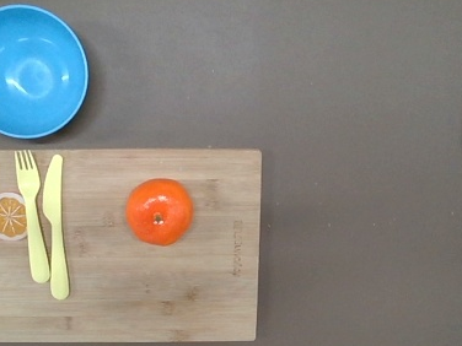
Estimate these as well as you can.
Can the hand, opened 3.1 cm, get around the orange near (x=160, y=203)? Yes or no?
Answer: No
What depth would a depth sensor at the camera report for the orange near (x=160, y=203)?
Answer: 50 cm
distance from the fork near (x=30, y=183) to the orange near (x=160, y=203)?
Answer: 16 cm
